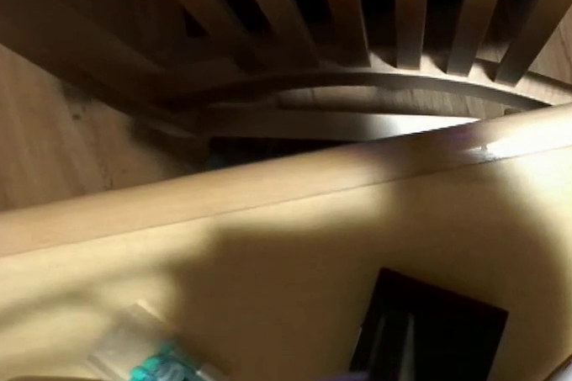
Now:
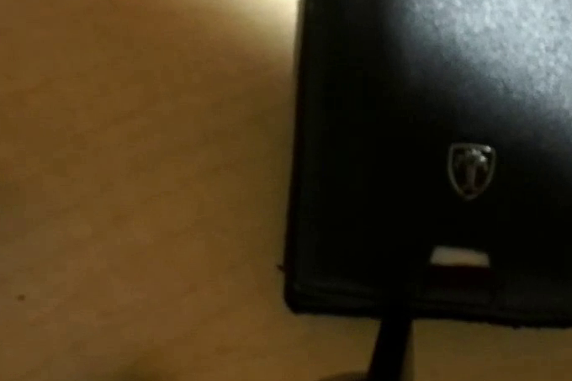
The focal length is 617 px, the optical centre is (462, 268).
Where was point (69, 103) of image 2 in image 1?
[257, 363]
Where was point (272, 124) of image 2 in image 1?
[329, 375]
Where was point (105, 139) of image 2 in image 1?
[267, 376]
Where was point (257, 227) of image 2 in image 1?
out of view
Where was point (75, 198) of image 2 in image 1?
out of view
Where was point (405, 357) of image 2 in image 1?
on the gripper
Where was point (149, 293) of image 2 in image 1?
out of view
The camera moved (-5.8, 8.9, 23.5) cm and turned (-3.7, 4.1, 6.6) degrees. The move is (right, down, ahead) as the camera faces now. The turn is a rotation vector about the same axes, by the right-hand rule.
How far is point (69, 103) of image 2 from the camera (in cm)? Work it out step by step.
Match in image 1: (257, 363)
Lens distortion: small
Without the rotation = (257, 363) rotated by (3.7, -4.1, -6.6) degrees = (219, 350)
Disparity in y = 350 - 103 = 247 px
Pixels from centre = 350 - 268 = 82 px
Depth = (focal length * move down - pixels from centre * move ahead) / disparity = (617 * 8.9 - 82 * 23.5) / 247 = (5491.3 - 1927) / 247 = 3564.3 / 247 = 14.4 cm
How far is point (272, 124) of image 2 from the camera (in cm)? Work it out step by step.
Match in image 1: (329, 375)
Lens distortion: small
Without the rotation = (329, 375) rotated by (3.7, -4.1, -6.6) degrees = (295, 353)
Disparity in y = 353 - 124 = 229 px
Pixels from centre = 353 - 268 = 85 px
Depth = (focal length * move down - pixels from centre * move ahead) / disparity = (617 * 8.9 - 85 * 23.5) / 229 = (5491.3 - 1997.5) / 229 = 3493.8 / 229 = 15.3 cm
